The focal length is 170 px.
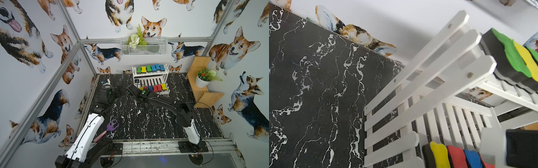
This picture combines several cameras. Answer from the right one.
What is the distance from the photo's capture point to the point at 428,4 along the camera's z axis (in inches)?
19.76

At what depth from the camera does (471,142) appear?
0.39m

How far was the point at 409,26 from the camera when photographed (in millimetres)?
549

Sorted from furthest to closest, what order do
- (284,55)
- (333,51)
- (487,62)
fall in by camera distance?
(333,51), (284,55), (487,62)

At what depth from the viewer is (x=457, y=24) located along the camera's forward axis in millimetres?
247

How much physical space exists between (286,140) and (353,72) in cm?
24.2

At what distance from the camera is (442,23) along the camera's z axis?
0.55m

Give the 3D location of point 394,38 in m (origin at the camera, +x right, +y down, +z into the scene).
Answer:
(-0.037, -0.140, 0.575)

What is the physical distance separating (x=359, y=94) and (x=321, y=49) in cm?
16.4

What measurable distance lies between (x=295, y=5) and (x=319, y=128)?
1.202 ft

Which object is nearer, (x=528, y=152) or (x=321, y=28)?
(x=528, y=152)

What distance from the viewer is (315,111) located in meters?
0.35

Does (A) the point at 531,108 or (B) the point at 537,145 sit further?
(A) the point at 531,108

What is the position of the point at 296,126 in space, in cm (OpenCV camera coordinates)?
(-21.8, 8.2, 31.1)

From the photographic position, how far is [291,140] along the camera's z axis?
0.959 ft

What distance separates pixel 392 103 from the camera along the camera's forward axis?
0.33 meters

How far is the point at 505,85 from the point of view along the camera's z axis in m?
0.24

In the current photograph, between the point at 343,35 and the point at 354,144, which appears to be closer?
the point at 354,144

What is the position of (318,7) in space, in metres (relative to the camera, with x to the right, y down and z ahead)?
(-0.254, -0.216, 0.471)

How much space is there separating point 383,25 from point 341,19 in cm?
13.2

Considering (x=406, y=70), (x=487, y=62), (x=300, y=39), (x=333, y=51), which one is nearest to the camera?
(x=487, y=62)

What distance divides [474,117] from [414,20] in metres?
0.29

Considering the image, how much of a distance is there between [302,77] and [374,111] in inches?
7.74
